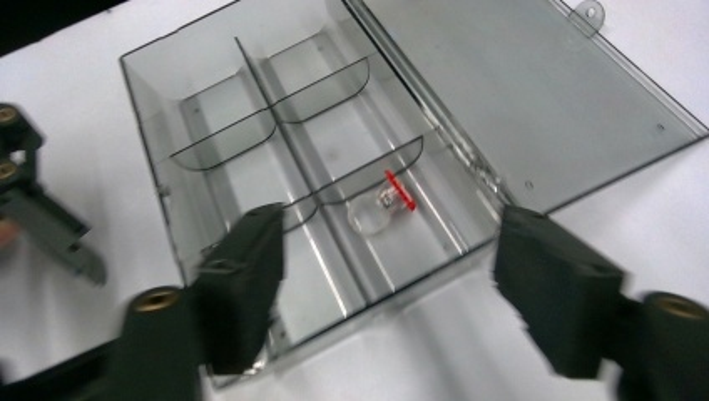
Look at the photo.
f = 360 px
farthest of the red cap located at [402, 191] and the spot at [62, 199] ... the spot at [62, 199]
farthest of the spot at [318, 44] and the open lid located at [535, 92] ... the spot at [318, 44]
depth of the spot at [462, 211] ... 184 mm
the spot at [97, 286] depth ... 202 mm
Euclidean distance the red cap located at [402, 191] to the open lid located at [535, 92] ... 99 mm
